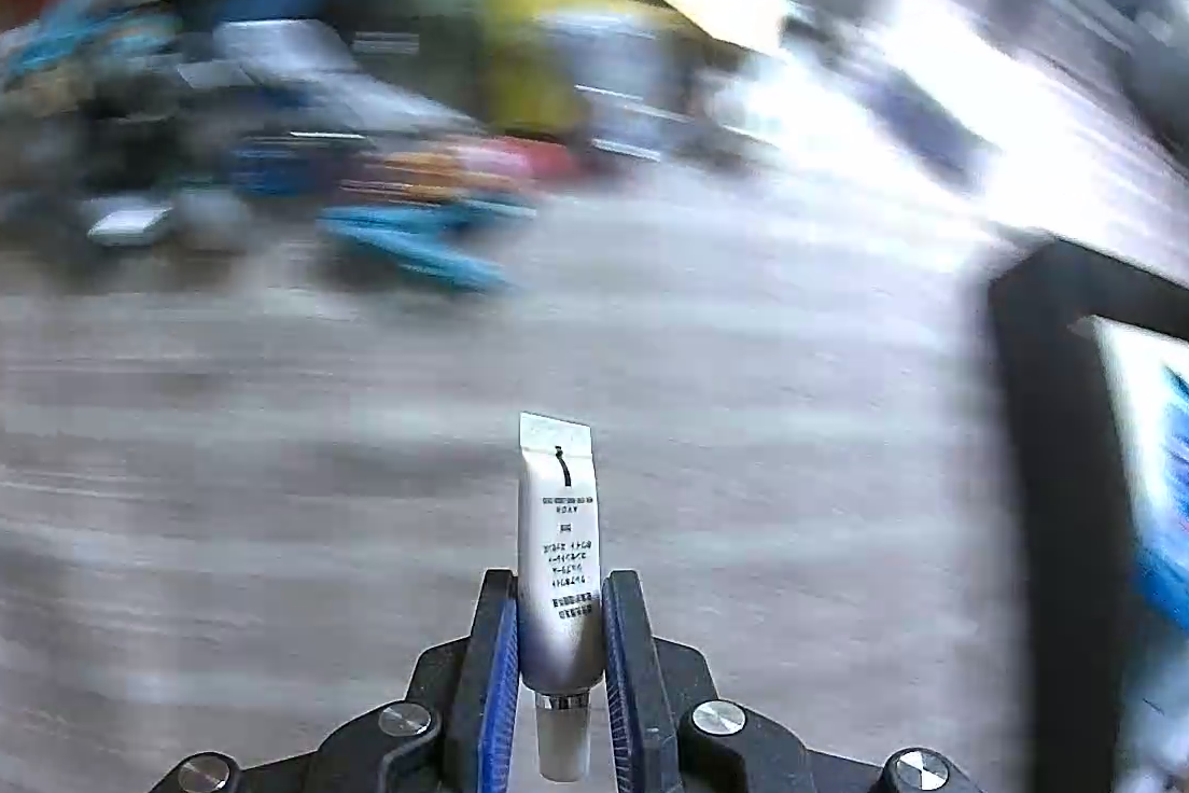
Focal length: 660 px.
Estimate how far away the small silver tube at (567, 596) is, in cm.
11.0
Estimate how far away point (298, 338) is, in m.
0.158
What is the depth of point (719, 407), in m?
0.177
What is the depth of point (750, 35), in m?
0.206
